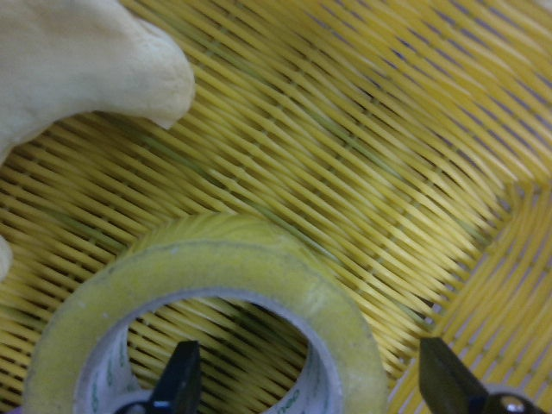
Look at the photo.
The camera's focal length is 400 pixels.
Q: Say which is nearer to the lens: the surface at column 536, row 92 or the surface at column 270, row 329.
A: the surface at column 536, row 92
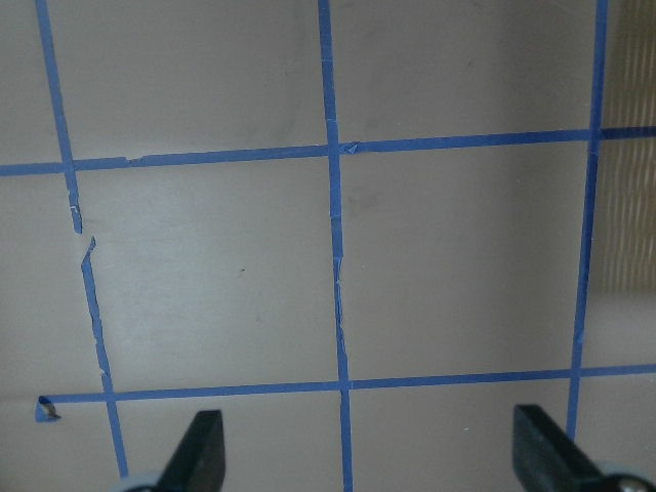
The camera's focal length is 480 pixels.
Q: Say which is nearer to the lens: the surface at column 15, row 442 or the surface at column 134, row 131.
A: the surface at column 134, row 131
